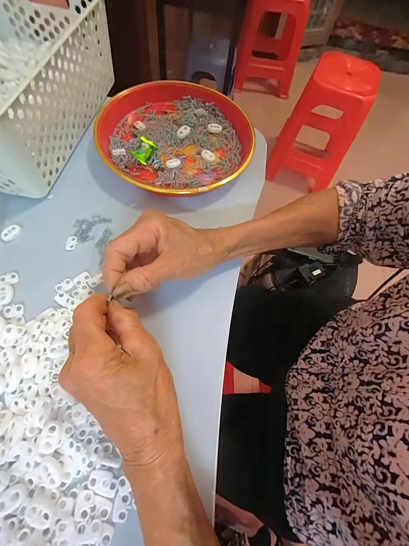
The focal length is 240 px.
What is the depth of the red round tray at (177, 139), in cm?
35.0
